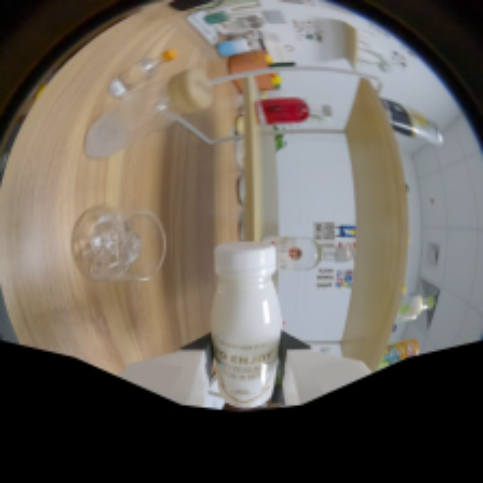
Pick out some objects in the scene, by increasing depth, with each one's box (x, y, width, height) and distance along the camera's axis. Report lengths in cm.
- clear glass cup: [71, 207, 95, 73], 12.8 cm
- red bottle: [257, 97, 53, 28], 18.6 cm
- wooden shelf: [246, 78, 162, 293], 18.8 cm
- clear glass cup: [233, 138, 13, 32], 58.0 cm

